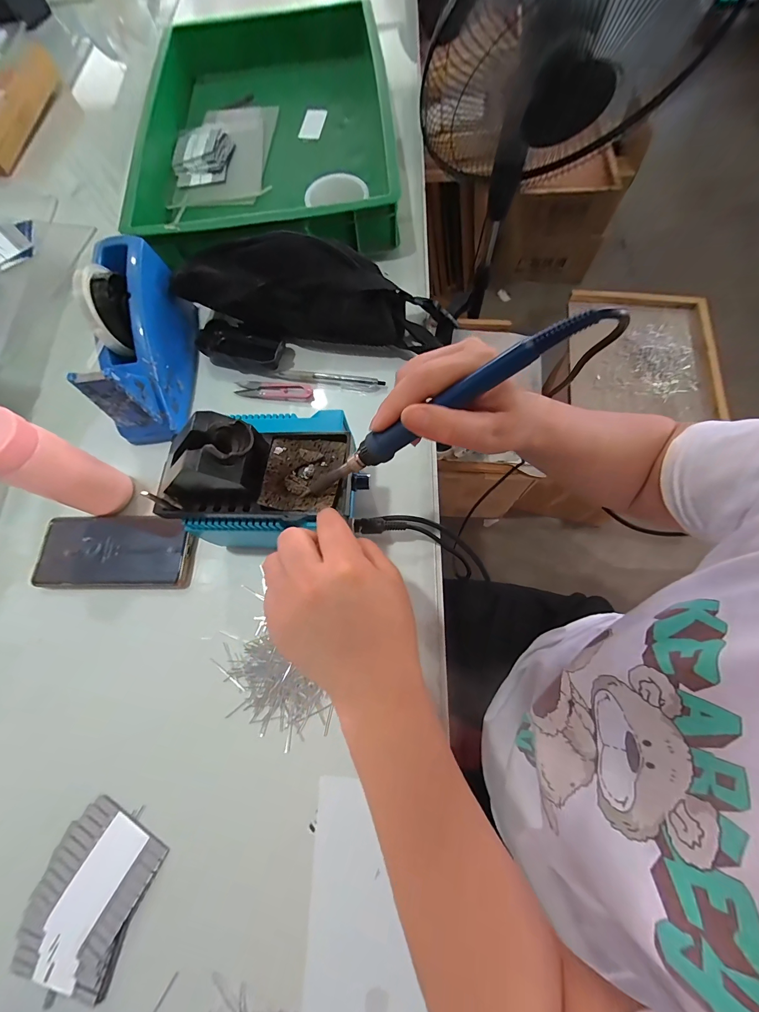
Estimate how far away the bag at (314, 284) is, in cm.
42.6
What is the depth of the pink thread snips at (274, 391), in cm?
44.1
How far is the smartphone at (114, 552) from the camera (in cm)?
37.3
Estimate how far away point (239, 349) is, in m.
0.435
